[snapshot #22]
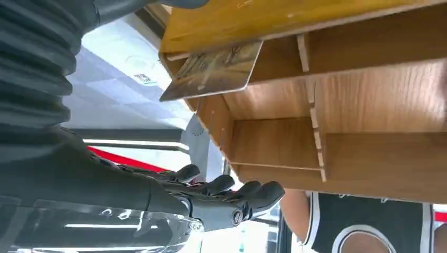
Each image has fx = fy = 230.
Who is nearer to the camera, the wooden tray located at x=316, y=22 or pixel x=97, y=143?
wooden tray located at x=316, y=22
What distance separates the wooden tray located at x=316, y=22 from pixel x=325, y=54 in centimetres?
3.2
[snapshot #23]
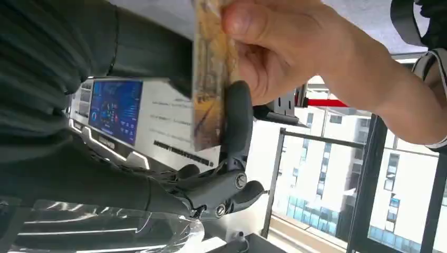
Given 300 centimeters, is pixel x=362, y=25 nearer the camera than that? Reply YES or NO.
YES
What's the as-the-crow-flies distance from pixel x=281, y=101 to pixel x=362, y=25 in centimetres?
174.1
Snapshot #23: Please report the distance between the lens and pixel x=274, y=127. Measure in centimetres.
396.3
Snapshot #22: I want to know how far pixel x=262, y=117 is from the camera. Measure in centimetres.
25.9
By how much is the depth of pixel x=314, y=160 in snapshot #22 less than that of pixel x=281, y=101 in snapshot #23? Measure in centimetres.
100.0
